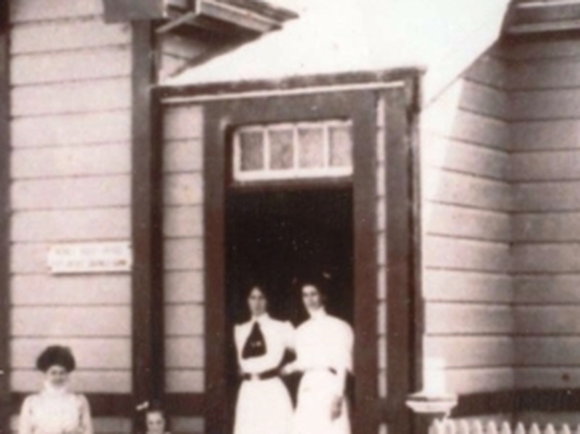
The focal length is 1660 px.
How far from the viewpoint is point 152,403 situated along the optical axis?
10.9 metres

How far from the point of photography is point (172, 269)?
36.3 ft

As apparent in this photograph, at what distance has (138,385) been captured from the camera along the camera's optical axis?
36.0 ft

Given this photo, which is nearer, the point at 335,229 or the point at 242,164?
the point at 242,164

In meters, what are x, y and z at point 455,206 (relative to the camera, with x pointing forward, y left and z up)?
(11.27, -1.12, 0.08)

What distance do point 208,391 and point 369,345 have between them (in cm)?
118

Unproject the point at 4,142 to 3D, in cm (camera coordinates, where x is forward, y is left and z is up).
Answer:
(1160, 200, 52)

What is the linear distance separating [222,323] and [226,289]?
24 centimetres

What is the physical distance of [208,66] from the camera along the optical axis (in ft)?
36.9

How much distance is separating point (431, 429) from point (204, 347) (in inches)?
64.3

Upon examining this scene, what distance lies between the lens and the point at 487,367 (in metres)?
11.7

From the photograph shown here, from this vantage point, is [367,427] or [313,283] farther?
[313,283]

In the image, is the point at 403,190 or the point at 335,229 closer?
the point at 403,190

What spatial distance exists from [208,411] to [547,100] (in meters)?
3.55

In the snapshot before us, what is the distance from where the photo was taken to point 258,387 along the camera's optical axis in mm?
11402

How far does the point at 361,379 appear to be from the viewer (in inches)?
411

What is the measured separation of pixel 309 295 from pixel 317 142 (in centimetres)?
120

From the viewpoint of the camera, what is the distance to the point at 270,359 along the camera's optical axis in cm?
1141

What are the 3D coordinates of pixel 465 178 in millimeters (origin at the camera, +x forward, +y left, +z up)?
(11492, -1210, 269)

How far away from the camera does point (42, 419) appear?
10.8 meters

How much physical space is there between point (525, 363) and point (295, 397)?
5.62 feet
